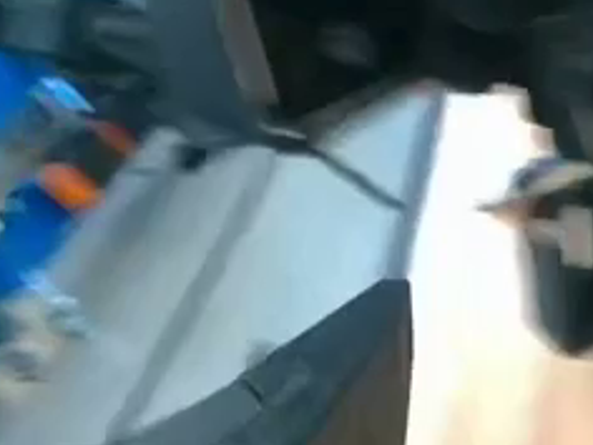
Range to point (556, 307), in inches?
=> 6.7
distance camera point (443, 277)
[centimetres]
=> 28.7
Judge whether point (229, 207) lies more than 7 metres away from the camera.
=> no
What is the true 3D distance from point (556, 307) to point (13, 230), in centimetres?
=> 357.7
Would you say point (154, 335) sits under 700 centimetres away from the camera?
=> yes
